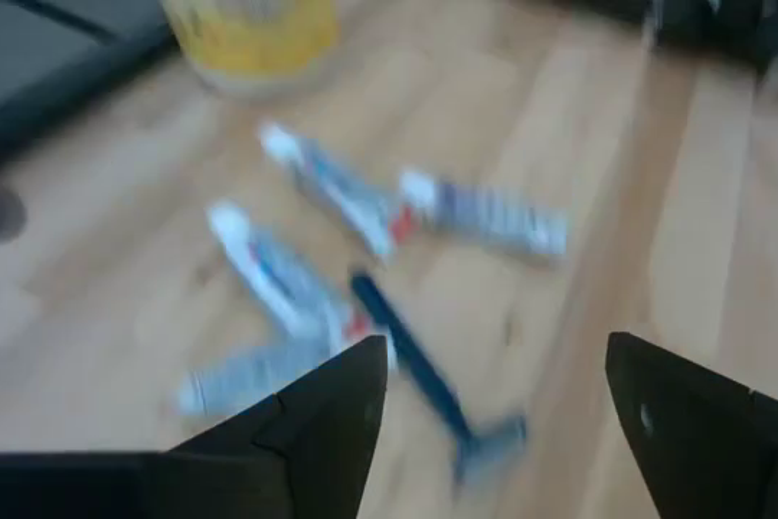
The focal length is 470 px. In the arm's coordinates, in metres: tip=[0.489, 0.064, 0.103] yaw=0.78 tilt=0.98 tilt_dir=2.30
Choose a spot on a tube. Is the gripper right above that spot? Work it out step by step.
Tube: pixel (484, 216)
Where the gripper would land: (464, 462)
Offset right in the image ≈ 0.010 m
Offset up in the image ≈ 0.125 m
Image right, in the arm's axes = (cos(yaw), sin(yaw)) = (cos(0.78), sin(0.78)) = (0.711, 0.703)
Image up, in the arm's axes = (-sin(yaw), cos(yaw)) = (-0.703, 0.711)
Move = offset right × image right + offset up × image up = 0.010 × (0.711, 0.703) + 0.125 × (-0.703, 0.711) = (-0.081, 0.096) m
Goal = tip + move = (0.489, 0.064) + (-0.081, 0.096) = (0.408, 0.160) m
Distance to move = √((-0.081)² + 0.096²) = 0.126 m
Lined up (within 0.02 m)? 0.126 ≥ 0.02, so no
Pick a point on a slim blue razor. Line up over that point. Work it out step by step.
Slim blue razor: pixel (421, 366)
Where the gripper would land: (464, 462)
Offset right in the image ≈ -0.021 m
Offset up in the image ≈ 0.042 m
Image right, in the arm's axes = (cos(yaw), sin(yaw)) = (cos(0.78), sin(0.78)) = (0.711, 0.703)
Image up, in the arm's axes = (-sin(yaw), cos(yaw)) = (-0.703, 0.711)
Move = offset right × image right + offset up × image up = -0.021 × (0.711, 0.703) + 0.042 × (-0.703, 0.711) = (-0.044, 0.015) m
Goal = tip + move = (0.489, 0.064) + (-0.044, 0.015) = (0.445, 0.079) m
Distance to move = √((-0.044)² + 0.015²) = 0.046 m
Lined up before the move (within 0.02 m)? 0.046 ≥ 0.02, so no
